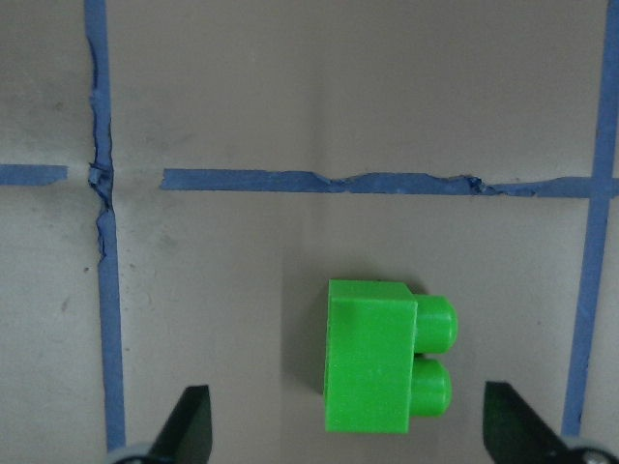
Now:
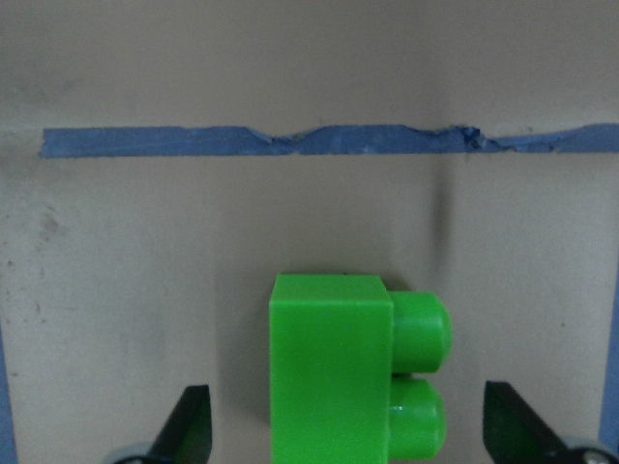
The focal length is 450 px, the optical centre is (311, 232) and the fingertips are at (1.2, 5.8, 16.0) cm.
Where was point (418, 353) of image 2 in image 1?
[432, 339]
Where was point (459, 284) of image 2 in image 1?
[464, 290]
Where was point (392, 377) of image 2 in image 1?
[414, 357]
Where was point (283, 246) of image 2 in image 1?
[335, 258]
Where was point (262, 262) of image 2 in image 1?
[318, 269]
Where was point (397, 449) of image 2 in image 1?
[415, 409]
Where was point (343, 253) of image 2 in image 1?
[379, 265]
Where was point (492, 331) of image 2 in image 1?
[486, 325]
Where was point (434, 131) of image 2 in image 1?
[448, 179]
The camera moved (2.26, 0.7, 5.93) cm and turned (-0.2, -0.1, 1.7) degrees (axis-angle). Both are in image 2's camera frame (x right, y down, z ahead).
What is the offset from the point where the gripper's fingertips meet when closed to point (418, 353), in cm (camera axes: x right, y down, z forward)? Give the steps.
In image 1: (432, 339)
Lens distortion: small
Corrected for the turn = (432, 339) rotated by (0.2, 0.1, -1.7) degrees = (436, 334)
Shift in y = 334 − 353 = -19 px
Pixels from centre = 334 − 232 = 102 px
Depth = (focal length × move down − pixels from centre × move ahead) ÷ shift = (450 × 0.7 − 102 × 5.93) ÷ (-19) = (315 − 604.86) ÷ (-19) = -289.86 ÷ (-19) = 15.3 cm
Right of the camera = (x − centre x) × depth ÷ focal length = (418 − 311) × 15.3 ÷ 450 = 3.6 cm
Down from the camera = (y − centre y) × depth ÷ focal length = (353 − 232) × 15.3 ÷ 450 = 4.1 cm
Offset = (right, down, depth) − fingertips = (3.6, 4.1, 15.3) − (1.2, 5.8, 16.0) = (2.4, -1.7, -0.7) cm
Would the fingertips close on that exact spot? maybe
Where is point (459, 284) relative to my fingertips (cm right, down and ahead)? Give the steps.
In image 1: (464, 290)
Lens distortion: small
Corrected for the turn = (464, 290) rotated by (0.2, 0.1, -1.7) degrees = (466, 284)
Shift in x = 466 − 459 = 7 px, too small to triangulate
Depth ≈ 16.7 cm
Right of the camera = (x − centre x) × depth ÷ focal length = (459 − 311) × 16.7 ÷ 450 = 5.5 cm
Down from the camera = (y − centre y) × depth ÷ focal length = (284 − 232) × 16.7 ÷ 450 = 1.9 cm
Offset = (right, down, depth) − fingertips = (5.5, 1.9, 16.7) − (1.2, 5.8, 16.0) = (4.3, -3.9, 0.7) cm
Would the fingertips close on that exact spot? no
